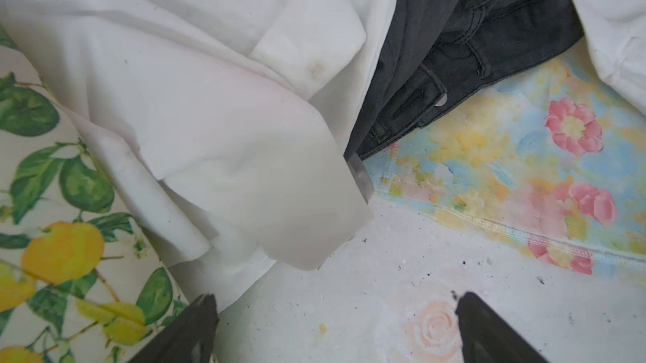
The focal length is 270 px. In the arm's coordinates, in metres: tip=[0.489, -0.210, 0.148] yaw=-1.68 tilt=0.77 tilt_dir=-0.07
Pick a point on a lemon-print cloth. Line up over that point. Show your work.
Lemon-print cloth: pixel (70, 293)
Spot straight below the gripper: (343, 277)
Offset right in the picture ~ -0.105 m
Offset up in the picture ~ 0.005 m (measured parallel to the ground, though from here the point appears below the landing spot)
Picture right, in the arm's axes = (cos(yaw), sin(yaw)) = (cos(-1.68), sin(-1.68)) = (-0.109, -0.994)
Picture up, in the arm's axes = (-sin(yaw), cos(yaw)) = (0.994, -0.109)
Move = offset right * picture right + offset up * picture up = -0.105 * (-0.109, -0.994) + 0.005 * (0.994, -0.109) = (0.016, 0.104) m
Goal = tip + move = (0.489, -0.210) + (0.016, 0.104) = (0.505, -0.106) m
Length of the move = sqrt(0.016**2 + 0.104**2) = 0.105 m
Lined up to begin with (within 0.02 m)? 0.105 >= 0.02, so no
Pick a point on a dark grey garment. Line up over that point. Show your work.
Dark grey garment: pixel (514, 23)
Spot straight below the gripper: (343, 277)
Offset right in the picture ~ 0.155 m
Offset up in the picture ~ 0.195 m
Picture right, in the arm's axes = (cos(yaw), sin(yaw)) = (cos(-1.68), sin(-1.68)) = (-0.109, -0.994)
Picture up, in the arm's axes = (-sin(yaw), cos(yaw)) = (0.994, -0.109)
Move = offset right * picture right + offset up * picture up = 0.155 * (-0.109, -0.994) + 0.195 * (0.994, -0.109) = (0.177, -0.175) m
Goal = tip + move = (0.489, -0.210) + (0.177, -0.175) = (0.666, -0.385) m
Length of the move = sqrt(0.177**2 + (-0.175)**2) = 0.249 m
Lined up to begin with (within 0.02 m)? 0.249 >= 0.02, so no
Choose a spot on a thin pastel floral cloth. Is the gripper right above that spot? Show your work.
Thin pastel floral cloth: pixel (546, 168)
Spot straight below the gripper: (343, 277)
Offset right in the picture ~ 0.172 m
Offset up in the picture ~ 0.077 m
Picture right, in the arm's axes = (cos(yaw), sin(yaw)) = (cos(-1.68), sin(-1.68)) = (-0.109, -0.994)
Picture up, in the arm's axes = (-sin(yaw), cos(yaw)) = (0.994, -0.109)
Move = offset right * picture right + offset up * picture up = 0.172 * (-0.109, -0.994) + 0.077 * (0.994, -0.109) = (0.058, -0.179) m
Goal = tip + move = (0.489, -0.210) + (0.058, -0.179) = (0.547, -0.389) m
Length of the move = sqrt(0.058**2 + (-0.179)**2) = 0.188 m
Lined up (within 0.02 m)? 0.188 >= 0.02, so no
